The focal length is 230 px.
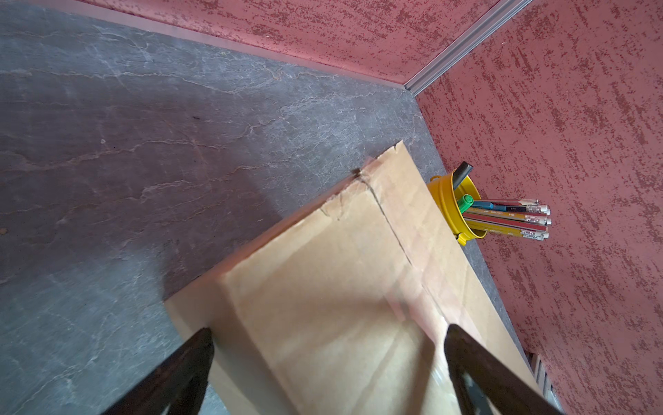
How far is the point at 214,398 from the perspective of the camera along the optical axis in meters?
0.183

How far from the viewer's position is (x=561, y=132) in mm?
482

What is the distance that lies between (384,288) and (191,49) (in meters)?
0.314

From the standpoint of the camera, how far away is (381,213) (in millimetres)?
127

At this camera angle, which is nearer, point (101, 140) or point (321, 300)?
point (321, 300)

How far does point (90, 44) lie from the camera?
0.207 meters

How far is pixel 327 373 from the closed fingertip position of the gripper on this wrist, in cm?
1.1

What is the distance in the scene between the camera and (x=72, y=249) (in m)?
0.163

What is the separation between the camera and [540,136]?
50.6 cm

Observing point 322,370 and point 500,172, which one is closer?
point 322,370

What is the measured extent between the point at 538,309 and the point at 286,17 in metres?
0.784

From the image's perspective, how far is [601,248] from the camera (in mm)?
474

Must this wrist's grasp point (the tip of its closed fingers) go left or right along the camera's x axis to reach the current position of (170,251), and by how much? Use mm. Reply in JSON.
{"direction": "left", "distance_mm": 133}

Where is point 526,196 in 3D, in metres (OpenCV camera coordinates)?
(0.460, -0.021, 0.542)

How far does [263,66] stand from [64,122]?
0.220 m

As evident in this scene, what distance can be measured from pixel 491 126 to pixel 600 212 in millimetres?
263

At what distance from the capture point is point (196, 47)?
0.271m

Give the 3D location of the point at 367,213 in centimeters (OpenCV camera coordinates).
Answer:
(2.0, 0.4, 12.1)

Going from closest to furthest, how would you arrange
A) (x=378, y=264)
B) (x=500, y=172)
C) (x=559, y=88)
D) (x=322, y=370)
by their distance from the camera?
(x=322, y=370) → (x=378, y=264) → (x=559, y=88) → (x=500, y=172)

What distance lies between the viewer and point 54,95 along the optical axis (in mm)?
182

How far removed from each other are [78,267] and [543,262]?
30.66 inches

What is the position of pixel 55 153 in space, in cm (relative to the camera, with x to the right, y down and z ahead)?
(-20.2, -3.6, 17.2)

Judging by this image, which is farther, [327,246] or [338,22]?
[338,22]

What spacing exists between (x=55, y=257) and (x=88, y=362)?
6.9 centimetres

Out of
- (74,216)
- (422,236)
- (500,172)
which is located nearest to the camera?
(422,236)

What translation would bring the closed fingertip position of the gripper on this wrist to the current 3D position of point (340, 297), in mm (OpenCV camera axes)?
(6, -16, 3)

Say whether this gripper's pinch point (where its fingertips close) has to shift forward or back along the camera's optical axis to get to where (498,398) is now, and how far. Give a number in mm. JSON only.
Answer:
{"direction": "back", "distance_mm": 28}
